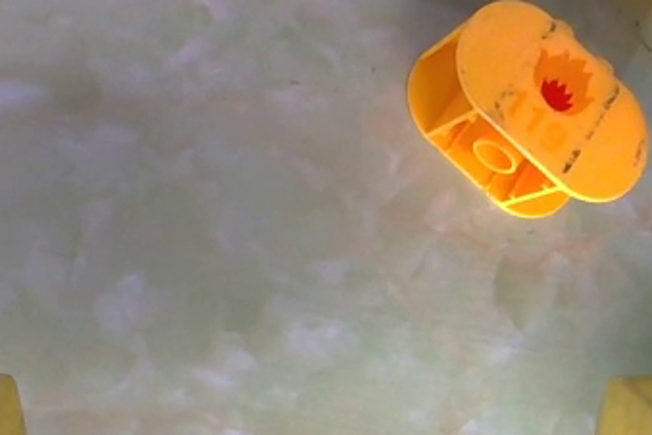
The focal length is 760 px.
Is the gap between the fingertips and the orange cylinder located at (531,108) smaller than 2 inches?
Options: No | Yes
No

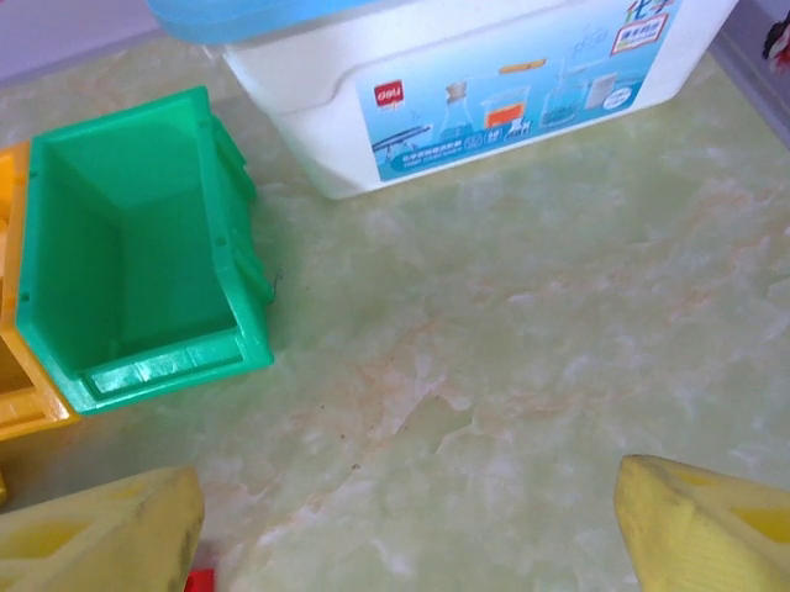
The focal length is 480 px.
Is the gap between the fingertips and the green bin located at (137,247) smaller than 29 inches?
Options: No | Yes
Yes

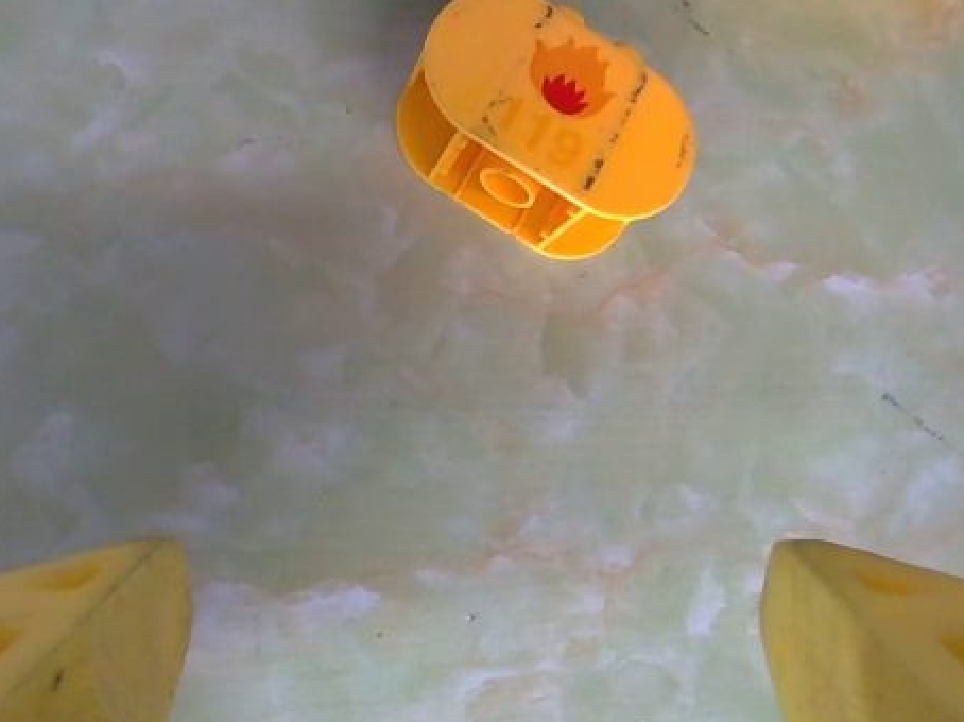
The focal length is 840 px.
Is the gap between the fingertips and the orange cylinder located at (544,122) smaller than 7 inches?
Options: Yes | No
Yes

